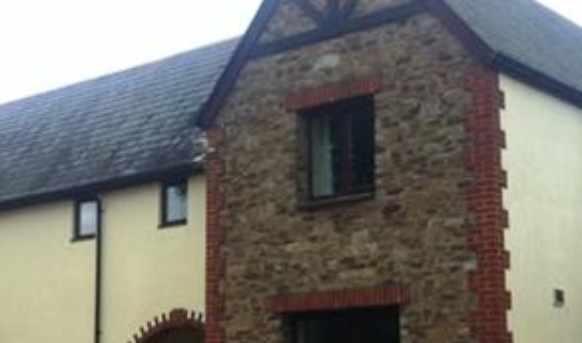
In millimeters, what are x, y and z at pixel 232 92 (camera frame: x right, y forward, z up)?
(-905, 17198, 1205)

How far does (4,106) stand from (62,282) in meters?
7.23

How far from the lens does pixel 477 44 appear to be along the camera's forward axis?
14445 millimetres

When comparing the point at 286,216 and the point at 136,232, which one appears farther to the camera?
the point at 136,232

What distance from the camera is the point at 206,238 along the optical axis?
1759cm

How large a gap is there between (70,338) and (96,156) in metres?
3.58

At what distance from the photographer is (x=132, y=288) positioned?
1983cm

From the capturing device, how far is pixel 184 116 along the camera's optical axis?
2115 cm

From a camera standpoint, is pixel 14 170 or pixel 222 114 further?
pixel 14 170

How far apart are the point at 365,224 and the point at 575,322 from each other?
3160mm

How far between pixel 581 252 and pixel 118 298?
8.41 metres

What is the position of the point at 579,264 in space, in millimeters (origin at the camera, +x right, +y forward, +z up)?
(4028, 15707, -1300)

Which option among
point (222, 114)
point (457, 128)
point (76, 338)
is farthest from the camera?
point (76, 338)

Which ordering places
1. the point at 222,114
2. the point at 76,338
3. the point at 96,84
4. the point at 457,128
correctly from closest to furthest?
the point at 457,128, the point at 222,114, the point at 76,338, the point at 96,84

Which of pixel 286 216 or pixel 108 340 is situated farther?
pixel 108 340

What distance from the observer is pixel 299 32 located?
54.1ft

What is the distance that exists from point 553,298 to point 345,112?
3.86 meters

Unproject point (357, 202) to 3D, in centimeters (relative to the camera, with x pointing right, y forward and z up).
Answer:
(91, 1534, -43)

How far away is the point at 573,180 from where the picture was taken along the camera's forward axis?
15919mm

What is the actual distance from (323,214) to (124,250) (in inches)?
225

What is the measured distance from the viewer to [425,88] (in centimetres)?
1495

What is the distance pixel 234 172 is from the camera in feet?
55.6

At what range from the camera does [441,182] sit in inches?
572
